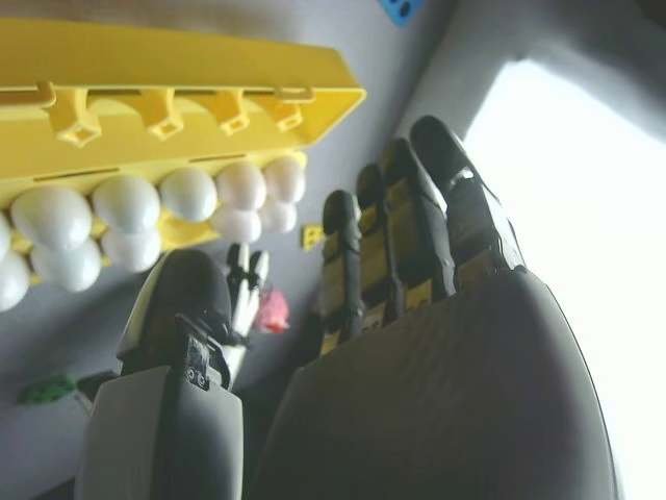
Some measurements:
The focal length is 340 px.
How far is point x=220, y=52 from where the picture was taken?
0.188 meters
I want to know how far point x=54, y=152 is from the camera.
0.196 meters
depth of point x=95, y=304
0.319 meters
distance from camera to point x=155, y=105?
0.195 meters
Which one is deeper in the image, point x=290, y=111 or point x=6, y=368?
Point x=6, y=368
